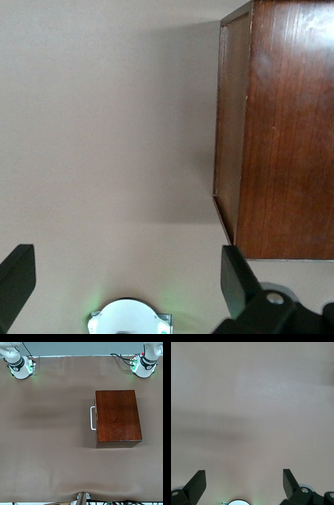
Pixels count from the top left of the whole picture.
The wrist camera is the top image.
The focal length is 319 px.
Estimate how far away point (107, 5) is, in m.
0.57
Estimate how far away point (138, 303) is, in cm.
71.1
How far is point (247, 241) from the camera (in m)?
0.44
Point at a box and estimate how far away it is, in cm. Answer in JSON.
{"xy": [317, 130], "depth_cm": 39.8}
